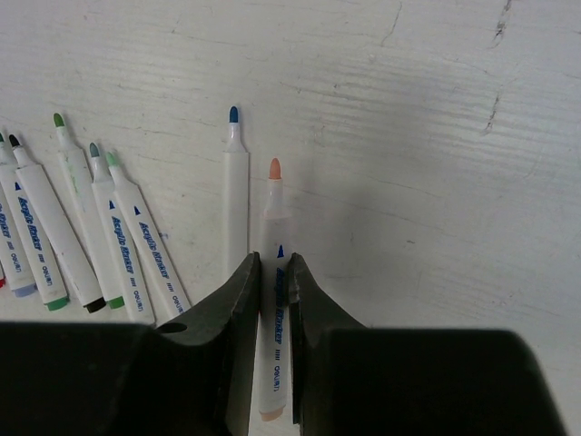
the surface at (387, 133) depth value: 15.1cm.
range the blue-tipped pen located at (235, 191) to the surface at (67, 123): 10.6cm.
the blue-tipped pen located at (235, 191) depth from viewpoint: 17.6cm.
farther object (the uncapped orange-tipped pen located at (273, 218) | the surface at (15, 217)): The surface at (15, 217).
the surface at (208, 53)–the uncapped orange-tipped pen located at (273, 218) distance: 9.0cm.
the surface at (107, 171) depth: 19.1cm.
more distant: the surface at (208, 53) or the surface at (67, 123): The surface at (67, 123).
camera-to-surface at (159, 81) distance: 17.3cm.
